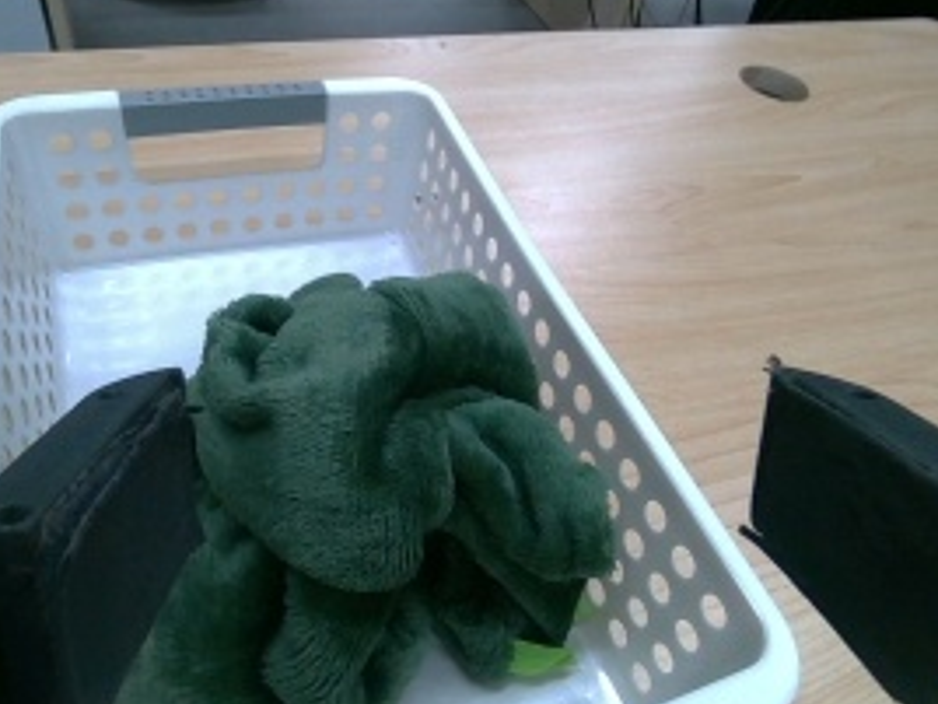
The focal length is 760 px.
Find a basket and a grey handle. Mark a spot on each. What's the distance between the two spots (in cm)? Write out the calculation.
Basket: pixel (124, 243), depth ~ 31.7 cm
Grey handle: pixel (285, 103), depth ~ 29.8 cm
Difference across the image ~ 8.7 cm
Depth difference = 31.7 - 29.8 = 1.9 cm
Total distance = sqrt(difference across the image**2 + depth difference**2) = sqrt(8.7**2 + 1.9**2) = 8.9 cm
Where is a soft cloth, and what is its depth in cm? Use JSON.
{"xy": [404, 502], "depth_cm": 16.3}
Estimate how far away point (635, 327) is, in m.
0.341
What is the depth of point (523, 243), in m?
0.252
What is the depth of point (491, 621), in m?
0.219
